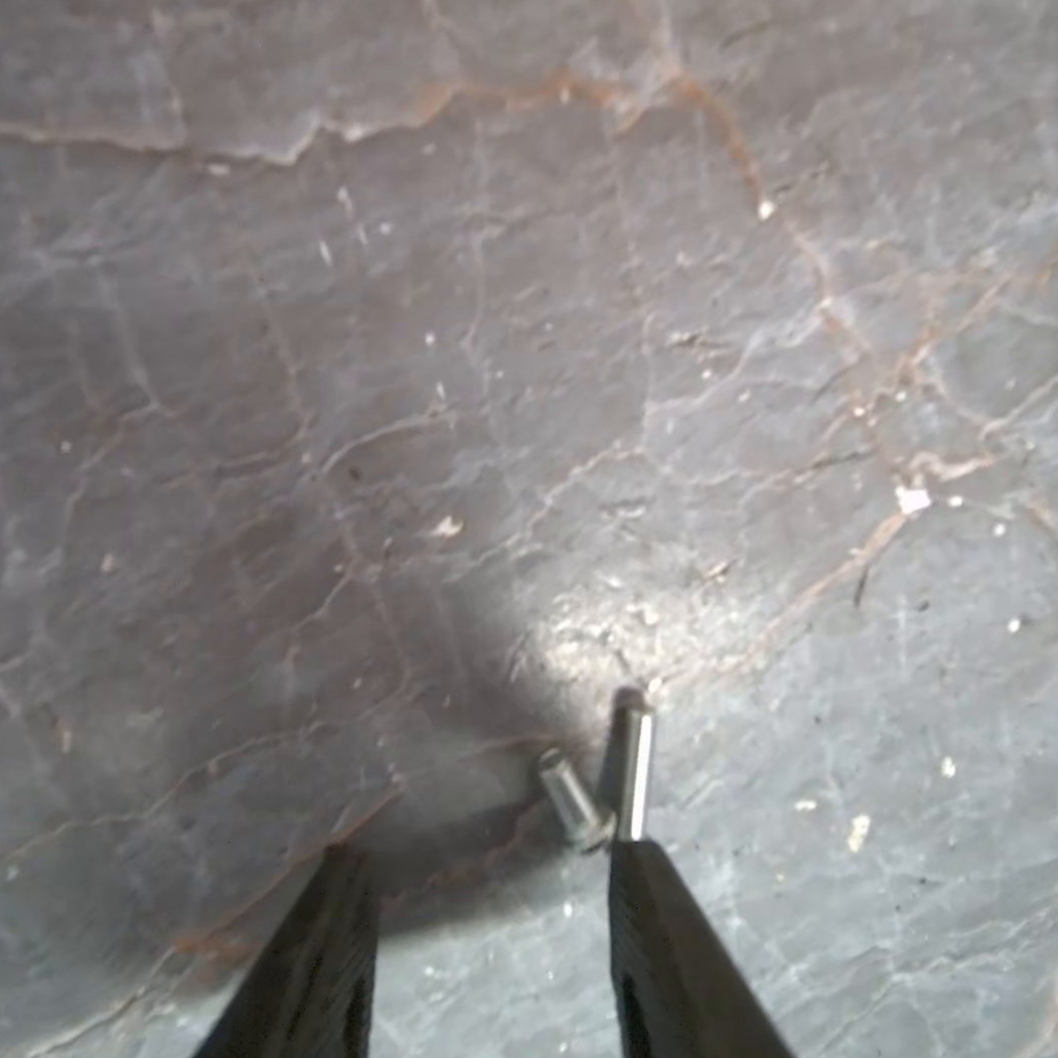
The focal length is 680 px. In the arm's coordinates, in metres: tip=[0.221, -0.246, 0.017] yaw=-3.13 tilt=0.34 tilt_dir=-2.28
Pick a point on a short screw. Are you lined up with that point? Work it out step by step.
Short screw: pixel (567, 799)
Going straight down, the gripper lands at: (471, 858)
Error right in the image ~ 0.015 m
Error up in the image ~ 0.007 m
Image right, in the arm's axes = (cos(yaw), sin(yaw)) = (cos(-3.13), sin(-3.13)) = (-1.000, -0.012)
Image up, in the arm's axes = (-sin(yaw), cos(yaw)) = (0.012, -1.000)
Move = error right * image right + error up * image up = 0.015 * (-1.000, -0.012) + 0.007 * (0.012, -1.000) = (-0.015, -0.007) m
Target = tip + move = (0.221, -0.246) + (-0.015, -0.007) = (0.206, -0.253) m
Distance to move = sqrt((-0.015)**2 + (-0.007)**2) = 0.017 m
Lined up (within 0.02 m)? 0.017 < 0.02, so yes
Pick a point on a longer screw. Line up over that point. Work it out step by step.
Longer screw: pixel (632, 771)
Going straight down, the gripper lands at: (471, 858)
Error right in the image ~ 0.025 m
Error up in the image ~ 0.011 m
Image right, in the arm's axes = (cos(yaw), sin(yaw)) = (cos(-3.13), sin(-3.13)) = (-1.000, -0.012)
Image up, in the arm's axes = (-sin(yaw), cos(yaw)) = (0.012, -1.000)
Move = error right * image right + error up * image up = 0.025 * (-1.000, -0.012) + 0.011 * (0.012, -1.000) = (-0.025, -0.011) m
Target = tip + move = (0.221, -0.246) + (-0.025, -0.011) = (0.196, -0.257) m
Distance to move = sqrt((-0.025)**2 + (-0.011)**2) = 0.027 m
Lined up already (within 0.02 m)? 0.027 >= 0.02, so no
